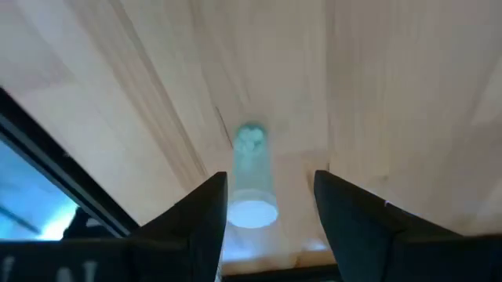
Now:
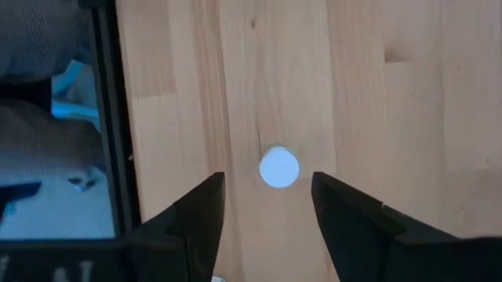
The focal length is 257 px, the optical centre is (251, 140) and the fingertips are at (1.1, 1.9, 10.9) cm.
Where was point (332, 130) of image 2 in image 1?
[323, 99]
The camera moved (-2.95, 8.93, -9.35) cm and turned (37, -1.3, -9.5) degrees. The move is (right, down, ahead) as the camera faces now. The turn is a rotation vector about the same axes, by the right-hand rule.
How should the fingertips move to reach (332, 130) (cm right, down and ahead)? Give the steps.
In image 1: (323, 99)
Lens distortion: small
With the camera's turn undone = (323, 99) rotated by (-37, 1.3, 9.5) degrees = (331, 292)
Shift in y = 292 − 130 = 162 px
Pixels from centre = 292 − 140 = 152 px
Depth = (focal length × move down − pixels from centre × move ahead) / shift = (257 × 8.93 − 152 × (-9.35)) / 162 = (2295.01 − (-1421.2)) / 162 = 3716.21 / 162 = 22.9 cm
Right of the camera = (x − centre x) × depth / focal length = (332 − 251) × 22.9 / 257 = 7.2 cm
Down from the camera = (y − centre y) × depth / focal length = (130 − 140) × 22.9 / 257 = -0.9 cm
Offset = (right, down, depth) − fingertips = (7.2, -0.9, 22.9) − (1.1, 1.9, 10.9) = (6.1, -2.8, 12.0) cm
Between the fingers? no
